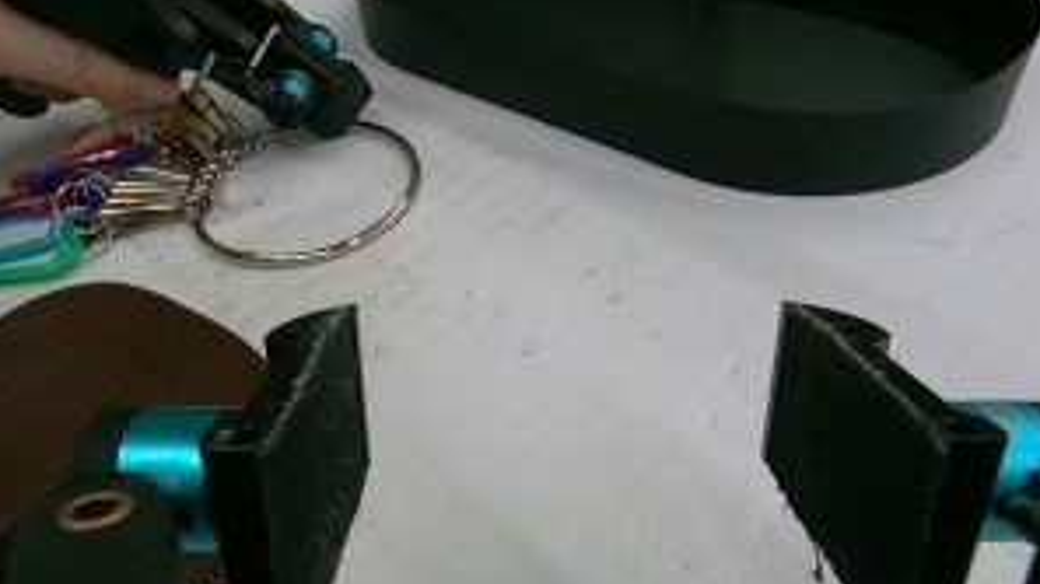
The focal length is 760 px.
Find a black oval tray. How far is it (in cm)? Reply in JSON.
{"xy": [747, 131], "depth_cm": 23.7}
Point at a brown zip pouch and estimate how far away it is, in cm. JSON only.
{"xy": [29, 403], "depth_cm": 18.0}
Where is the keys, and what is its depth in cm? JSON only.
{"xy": [99, 183], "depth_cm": 27.7}
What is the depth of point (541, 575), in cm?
16.8
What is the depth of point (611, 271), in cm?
23.2
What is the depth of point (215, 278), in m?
0.252
